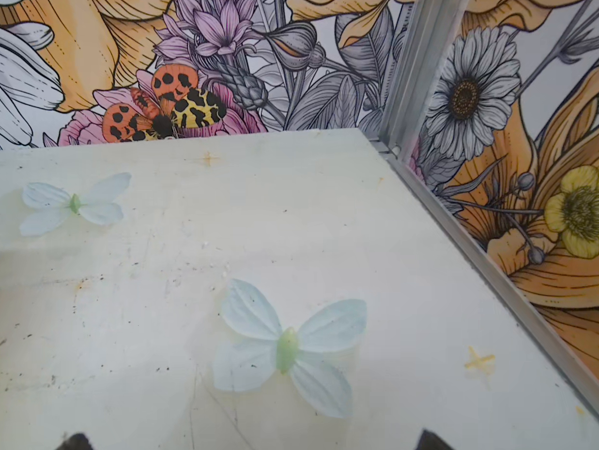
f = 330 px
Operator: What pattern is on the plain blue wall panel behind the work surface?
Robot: The panel is not plain blue; it is covered with a colourful floral illustration.
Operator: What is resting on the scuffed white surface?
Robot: Two pale, translucent butterfly-shaped objects are on the white surface.
Operator: How far is point [42, 236] from me, looking through this camera (cm)? Format: JSON
Robot: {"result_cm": 25.3}
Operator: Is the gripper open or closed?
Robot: It is open.
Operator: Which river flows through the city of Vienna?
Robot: The Danube
